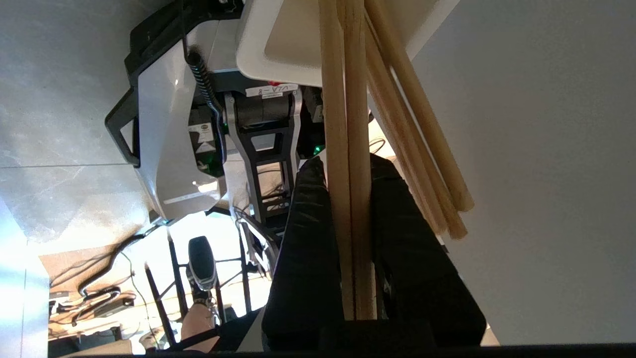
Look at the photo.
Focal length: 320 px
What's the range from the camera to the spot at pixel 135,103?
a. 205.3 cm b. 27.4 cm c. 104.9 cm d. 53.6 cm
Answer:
d
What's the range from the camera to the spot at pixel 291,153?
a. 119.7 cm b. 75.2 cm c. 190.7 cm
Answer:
b
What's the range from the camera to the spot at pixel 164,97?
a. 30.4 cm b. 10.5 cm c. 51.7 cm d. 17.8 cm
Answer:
c
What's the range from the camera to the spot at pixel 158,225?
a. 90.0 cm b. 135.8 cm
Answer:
b
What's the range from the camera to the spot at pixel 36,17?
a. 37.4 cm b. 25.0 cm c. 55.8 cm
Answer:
c
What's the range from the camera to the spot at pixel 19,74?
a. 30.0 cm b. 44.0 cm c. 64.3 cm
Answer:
c
